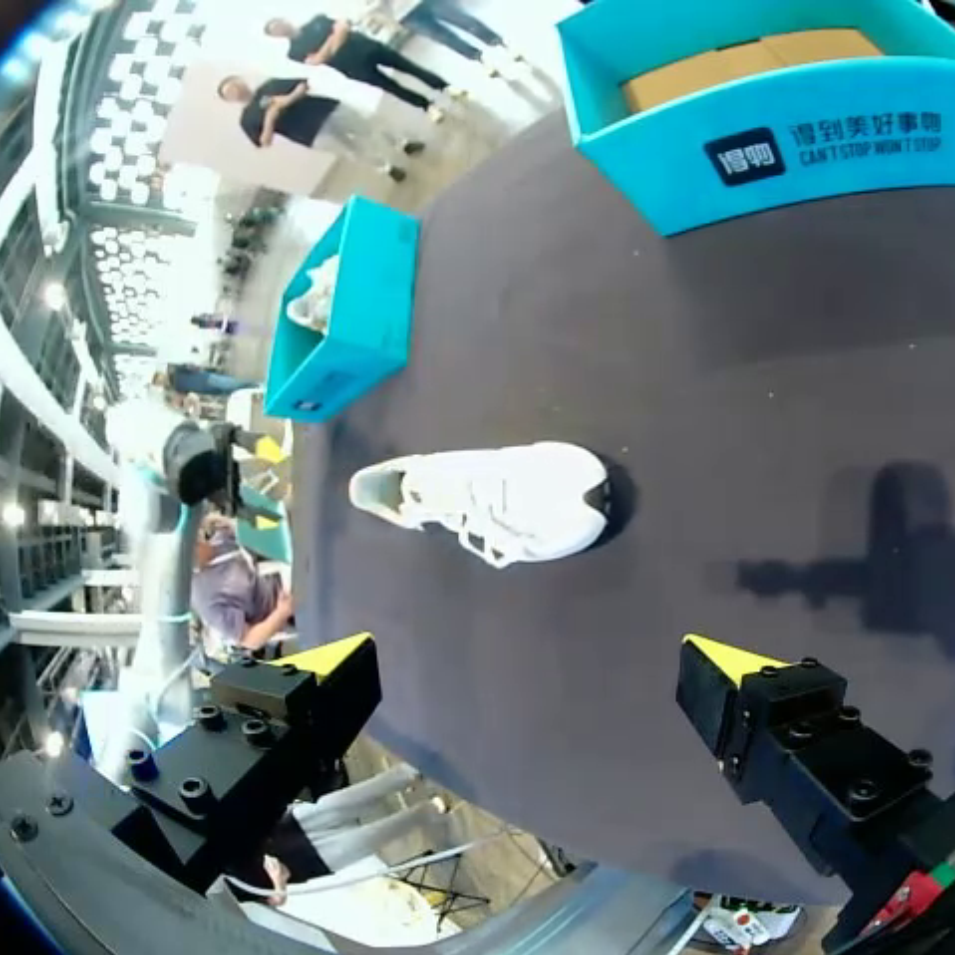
(1) The white sneaker at (523, 503) and the shoebox at (318, 369): which is further from the camera?
Solution: shoebox
(2) The white sneaker at (523, 503) — how wide is it in reality, in millimetres? Number only.
Solution: 97
(3) Taking depth into account, what's the distance between the white sneaker at (523, 503) and the shoebox at (318, 369), in millimetres? Number only.
Solution: 443
